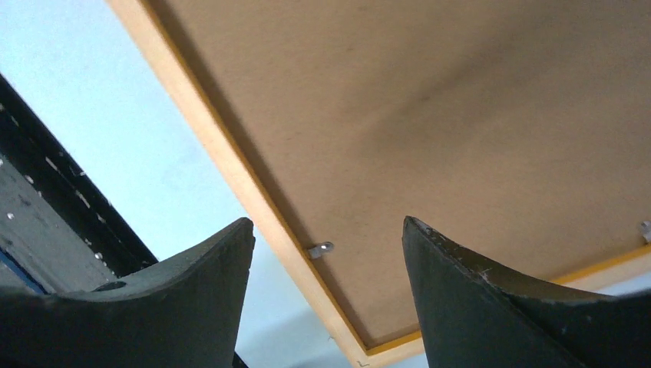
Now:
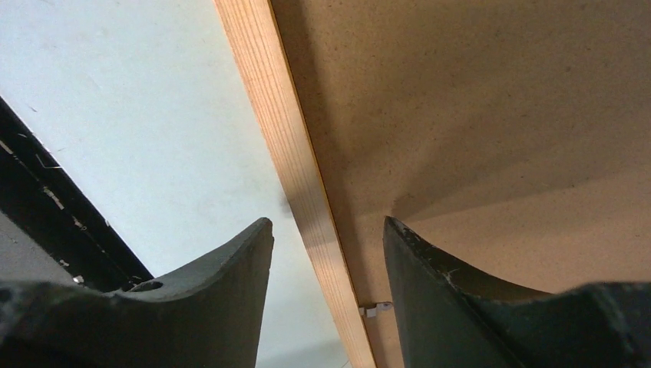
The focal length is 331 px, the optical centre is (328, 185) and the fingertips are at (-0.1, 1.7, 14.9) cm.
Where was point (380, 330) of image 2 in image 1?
[333, 273]
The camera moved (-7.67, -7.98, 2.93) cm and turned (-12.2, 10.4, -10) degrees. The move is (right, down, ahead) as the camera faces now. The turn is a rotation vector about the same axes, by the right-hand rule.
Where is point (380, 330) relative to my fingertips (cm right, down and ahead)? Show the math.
In image 1: (333, 273)
Lens distortion: small
Corrected for the turn = (333, 273) rotated by (12.2, -10.4, 10) degrees = (264, 196)
Parallax in y = 196 - 330 = -134 px
Pixels from centre = 196 - 185 = 11 px
Depth = (focal length * move down - pixels from centre * move ahead) / parallax = (331 * (-7.98) - 11 * 2.93) / (-134) = (-2641.38 - 32.23) / (-134) = -2673.61 / (-134) = 20.0 cm
Right of the camera = (x - centre x) * depth / focal length = (380 - 328) * 20.0 / 331 = 3.1 cm
Down from the camera = (y - centre y) * depth / focal length = (330 - 185) * 20.0 / 331 = 8.8 cm
Offset = (right, down, depth) - fingertips = (3.1, 8.8, 20.0) - (-0.1, 1.7, 14.9) = (3.2, 7.1, 5.1) cm
Would closing now pinch that exact spot? no
